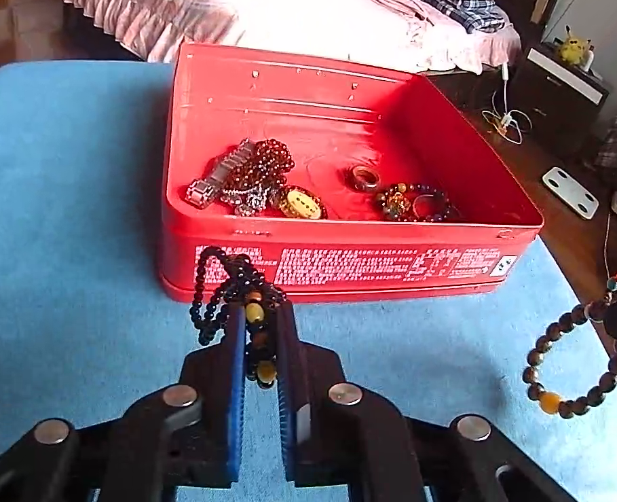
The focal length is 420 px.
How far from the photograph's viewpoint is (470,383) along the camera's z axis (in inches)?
9.34

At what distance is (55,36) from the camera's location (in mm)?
1683

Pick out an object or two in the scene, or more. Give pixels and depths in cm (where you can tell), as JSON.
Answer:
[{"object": "red tin box", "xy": [348, 267], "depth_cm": 23.3}, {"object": "black bead necklace", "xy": [222, 295]}, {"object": "bracelet", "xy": [565, 356]}]

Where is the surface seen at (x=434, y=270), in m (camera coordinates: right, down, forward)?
(0.079, 0.013, 0.254)

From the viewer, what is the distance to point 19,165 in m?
0.262

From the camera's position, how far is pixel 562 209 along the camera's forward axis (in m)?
1.528

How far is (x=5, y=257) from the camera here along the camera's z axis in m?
0.208

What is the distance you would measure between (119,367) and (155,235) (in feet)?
0.315

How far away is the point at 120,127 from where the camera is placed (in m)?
0.323

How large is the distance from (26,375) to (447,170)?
1.188ft

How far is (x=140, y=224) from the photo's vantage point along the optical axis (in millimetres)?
258

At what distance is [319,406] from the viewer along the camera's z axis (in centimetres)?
7.9

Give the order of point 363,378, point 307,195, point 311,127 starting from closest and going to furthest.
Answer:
point 363,378
point 307,195
point 311,127

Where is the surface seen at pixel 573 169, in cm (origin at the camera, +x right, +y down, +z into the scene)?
(139.1, -37.3, 181.8)

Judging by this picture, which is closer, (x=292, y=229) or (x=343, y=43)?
(x=292, y=229)

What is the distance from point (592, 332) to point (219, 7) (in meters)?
0.969

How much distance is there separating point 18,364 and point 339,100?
0.363m

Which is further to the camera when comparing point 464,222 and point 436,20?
point 436,20
